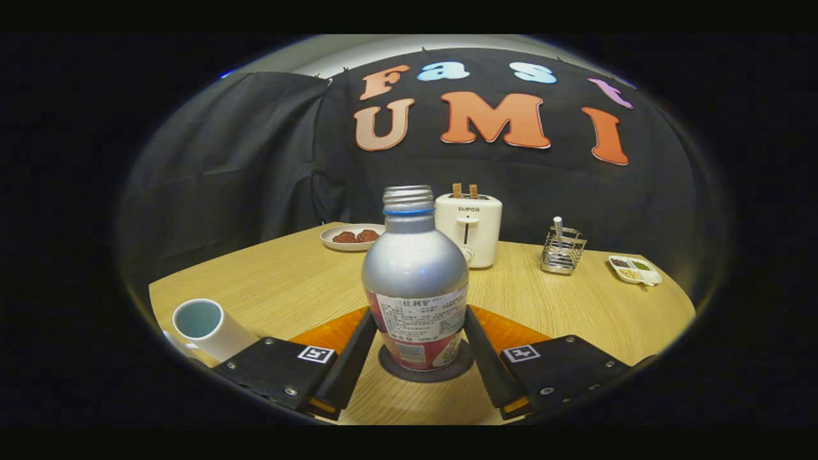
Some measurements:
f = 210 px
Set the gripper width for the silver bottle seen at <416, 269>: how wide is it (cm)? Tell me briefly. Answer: Close to 5.8 cm.
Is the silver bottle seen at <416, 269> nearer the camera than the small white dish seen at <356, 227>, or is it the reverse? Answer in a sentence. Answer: The closer one is the silver bottle.
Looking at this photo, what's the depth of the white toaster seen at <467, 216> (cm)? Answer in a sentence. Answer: The white toaster seen at <467, 216> sits about 37.2 cm away.
